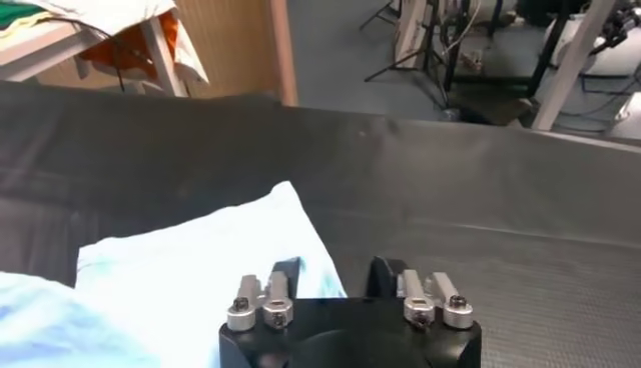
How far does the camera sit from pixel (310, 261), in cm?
24.7 centimeters.
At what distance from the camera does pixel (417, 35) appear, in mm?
2094 millimeters.
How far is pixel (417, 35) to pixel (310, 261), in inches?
86.8 inches.
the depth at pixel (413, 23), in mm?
2063 millimeters.
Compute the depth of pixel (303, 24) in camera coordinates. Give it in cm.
305.8 centimeters.
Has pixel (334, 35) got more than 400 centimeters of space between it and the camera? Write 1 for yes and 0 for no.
0
